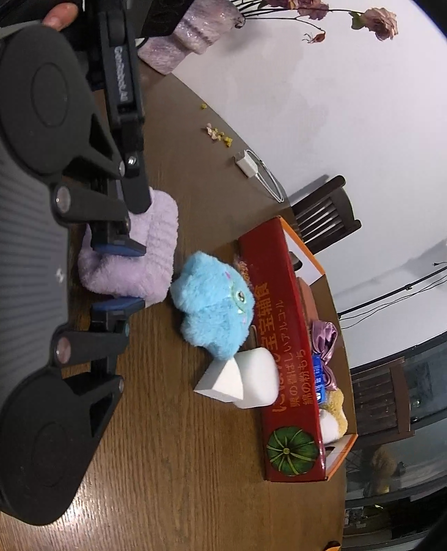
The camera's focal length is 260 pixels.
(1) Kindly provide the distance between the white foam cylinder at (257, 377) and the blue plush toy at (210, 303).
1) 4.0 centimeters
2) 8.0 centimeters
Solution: 2
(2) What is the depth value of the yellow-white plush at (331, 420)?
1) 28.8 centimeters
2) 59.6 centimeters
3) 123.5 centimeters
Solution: 1
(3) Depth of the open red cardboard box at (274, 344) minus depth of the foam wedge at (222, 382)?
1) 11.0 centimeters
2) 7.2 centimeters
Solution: 2
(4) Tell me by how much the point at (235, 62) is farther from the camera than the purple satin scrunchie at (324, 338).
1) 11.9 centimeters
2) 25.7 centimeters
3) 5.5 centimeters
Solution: 1
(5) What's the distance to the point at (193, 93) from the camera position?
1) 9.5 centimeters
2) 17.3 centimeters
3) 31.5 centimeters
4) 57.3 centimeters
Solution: 4
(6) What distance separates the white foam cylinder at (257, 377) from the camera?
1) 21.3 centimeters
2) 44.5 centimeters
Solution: 1
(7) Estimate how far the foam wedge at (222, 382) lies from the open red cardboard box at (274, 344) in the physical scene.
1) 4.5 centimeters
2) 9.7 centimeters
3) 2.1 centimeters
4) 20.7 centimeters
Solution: 2
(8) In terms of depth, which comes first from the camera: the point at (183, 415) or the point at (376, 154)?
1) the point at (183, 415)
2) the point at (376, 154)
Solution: 1
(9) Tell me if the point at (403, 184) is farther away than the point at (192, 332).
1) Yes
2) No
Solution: 1
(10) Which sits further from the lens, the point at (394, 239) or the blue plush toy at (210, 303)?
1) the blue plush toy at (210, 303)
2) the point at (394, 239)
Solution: 2
